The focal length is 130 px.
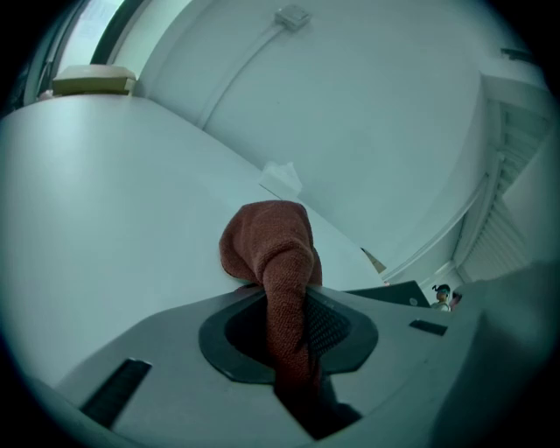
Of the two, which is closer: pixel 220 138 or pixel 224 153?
pixel 224 153

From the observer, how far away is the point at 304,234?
0.102 meters

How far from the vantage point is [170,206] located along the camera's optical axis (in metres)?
0.119

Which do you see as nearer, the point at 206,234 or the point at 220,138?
the point at 206,234

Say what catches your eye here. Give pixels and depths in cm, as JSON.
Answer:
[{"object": "rust-red terry cloth", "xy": [272, 250], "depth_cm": 9.1}]

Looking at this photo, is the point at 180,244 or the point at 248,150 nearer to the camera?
the point at 180,244

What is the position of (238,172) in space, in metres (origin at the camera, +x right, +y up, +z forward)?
(-0.101, 0.117, 0.289)

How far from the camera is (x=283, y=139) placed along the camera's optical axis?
15.75 inches

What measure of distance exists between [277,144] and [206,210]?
367mm

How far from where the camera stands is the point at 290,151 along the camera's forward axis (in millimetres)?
422

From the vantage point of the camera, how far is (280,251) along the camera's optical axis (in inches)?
3.58

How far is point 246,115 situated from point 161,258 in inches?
18.15

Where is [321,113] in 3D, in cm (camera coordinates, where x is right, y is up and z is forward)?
(13.0, 36.0, 35.1)

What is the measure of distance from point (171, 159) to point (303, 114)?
40.0 centimetres

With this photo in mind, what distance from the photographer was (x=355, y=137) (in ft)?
1.286

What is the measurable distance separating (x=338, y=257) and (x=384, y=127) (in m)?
0.518

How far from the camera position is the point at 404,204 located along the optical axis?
56.5 cm

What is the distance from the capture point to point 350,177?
472mm
